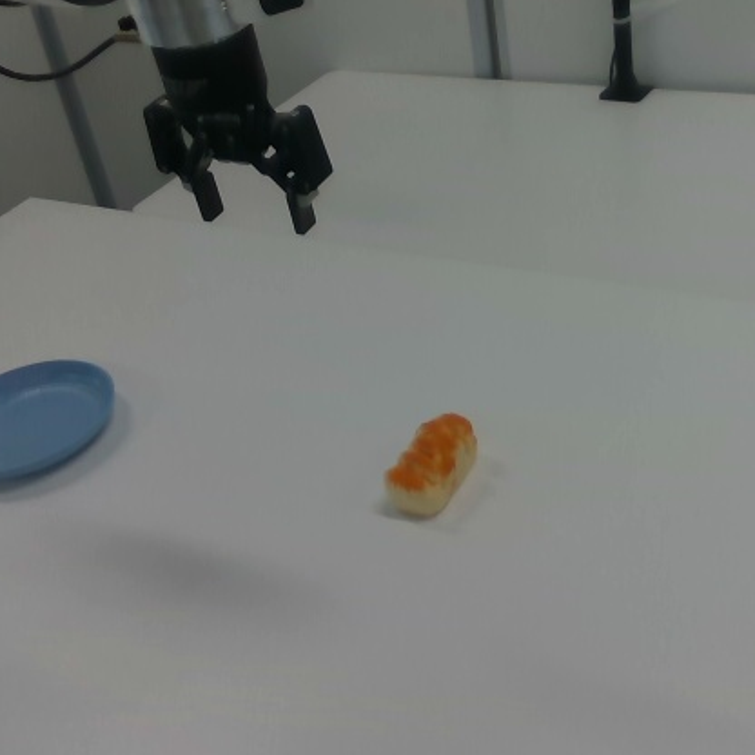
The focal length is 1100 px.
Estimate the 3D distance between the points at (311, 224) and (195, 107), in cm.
12.8
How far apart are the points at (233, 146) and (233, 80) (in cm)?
5.7
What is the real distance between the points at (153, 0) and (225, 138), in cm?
12.0
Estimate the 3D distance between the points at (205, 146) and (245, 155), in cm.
3.4
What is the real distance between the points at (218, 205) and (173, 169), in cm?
4.9
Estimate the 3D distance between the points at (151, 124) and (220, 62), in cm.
11.4
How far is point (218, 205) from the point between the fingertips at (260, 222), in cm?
4.5
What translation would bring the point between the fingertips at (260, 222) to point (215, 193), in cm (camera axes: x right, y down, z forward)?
-4.0, -2.5, 1.2
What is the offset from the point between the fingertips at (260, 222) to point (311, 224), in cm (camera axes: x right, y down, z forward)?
4.6, 0.4, -3.1
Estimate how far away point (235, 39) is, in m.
0.80
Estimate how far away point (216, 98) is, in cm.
79.4
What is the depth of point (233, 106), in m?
0.80
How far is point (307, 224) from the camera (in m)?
0.87
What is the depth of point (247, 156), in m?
0.83
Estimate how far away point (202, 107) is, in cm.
79.8
